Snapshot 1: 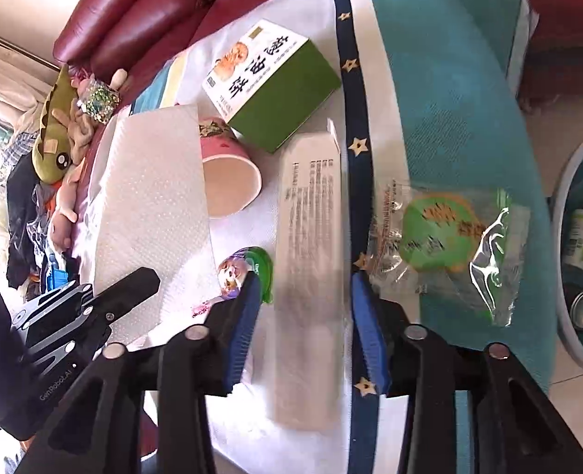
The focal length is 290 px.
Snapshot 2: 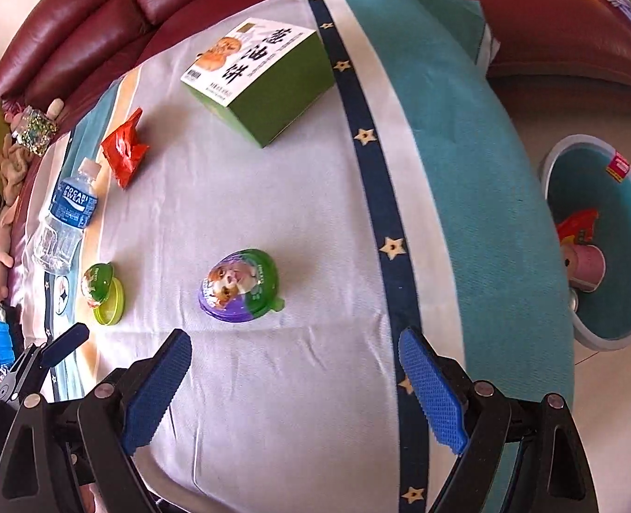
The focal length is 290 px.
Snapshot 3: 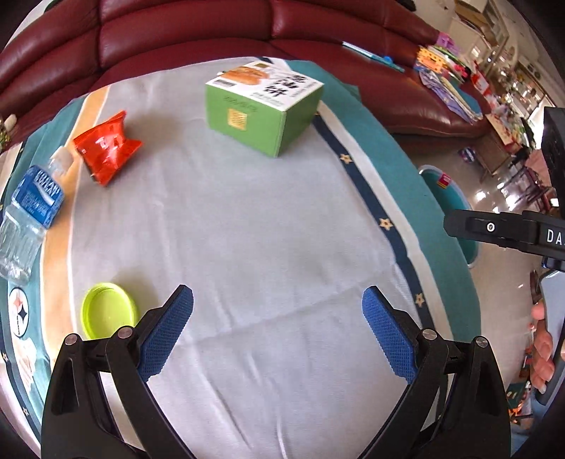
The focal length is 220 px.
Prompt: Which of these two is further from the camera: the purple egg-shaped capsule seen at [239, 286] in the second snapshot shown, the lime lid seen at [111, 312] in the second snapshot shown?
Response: The lime lid.

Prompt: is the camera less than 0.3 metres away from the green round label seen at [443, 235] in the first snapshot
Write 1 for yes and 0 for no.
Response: 1

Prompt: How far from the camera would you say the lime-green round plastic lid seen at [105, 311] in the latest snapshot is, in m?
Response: 0.126 metres.

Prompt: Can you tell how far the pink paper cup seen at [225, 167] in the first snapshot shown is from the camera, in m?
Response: 0.243 metres.

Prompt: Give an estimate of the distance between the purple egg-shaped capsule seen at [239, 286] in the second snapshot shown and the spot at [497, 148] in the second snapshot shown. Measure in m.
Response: 0.211 metres.

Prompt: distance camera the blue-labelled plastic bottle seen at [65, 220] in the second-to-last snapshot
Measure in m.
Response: 0.246 metres.

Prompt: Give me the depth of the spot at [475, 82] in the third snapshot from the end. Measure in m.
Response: 0.155 metres.

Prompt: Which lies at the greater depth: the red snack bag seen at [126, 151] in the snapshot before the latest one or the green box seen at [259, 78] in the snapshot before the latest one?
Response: The red snack bag.

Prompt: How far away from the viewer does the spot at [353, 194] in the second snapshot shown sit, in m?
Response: 0.196 metres.

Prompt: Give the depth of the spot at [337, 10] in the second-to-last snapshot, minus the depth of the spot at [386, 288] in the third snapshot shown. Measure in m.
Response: 0.075 metres.

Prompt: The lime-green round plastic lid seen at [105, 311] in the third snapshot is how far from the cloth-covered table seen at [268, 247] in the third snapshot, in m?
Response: 0.150 metres.

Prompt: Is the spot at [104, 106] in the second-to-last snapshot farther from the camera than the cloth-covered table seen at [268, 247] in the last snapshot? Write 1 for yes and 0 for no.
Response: 1

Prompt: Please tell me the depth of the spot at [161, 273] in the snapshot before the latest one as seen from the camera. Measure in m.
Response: 0.232 metres.

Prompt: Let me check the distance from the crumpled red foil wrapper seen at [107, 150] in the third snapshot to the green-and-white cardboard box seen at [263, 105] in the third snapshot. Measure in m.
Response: 0.173 metres.

